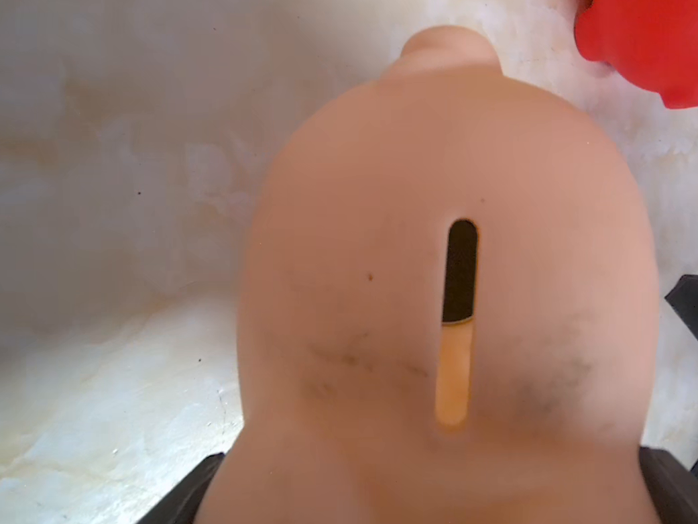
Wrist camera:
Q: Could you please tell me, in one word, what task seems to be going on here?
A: Grasping
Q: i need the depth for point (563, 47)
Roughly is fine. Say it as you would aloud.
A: two hundred twenty-eight millimetres
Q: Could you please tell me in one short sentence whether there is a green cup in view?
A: No, there is no green cup in view.
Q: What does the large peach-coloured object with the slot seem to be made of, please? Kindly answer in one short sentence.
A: It seems to be made of smooth plastic.
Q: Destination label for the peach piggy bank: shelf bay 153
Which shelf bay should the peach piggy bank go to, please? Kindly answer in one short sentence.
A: It should go to shelf bay 153.
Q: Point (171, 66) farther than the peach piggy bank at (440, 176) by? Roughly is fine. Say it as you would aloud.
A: seventy-four millimetres
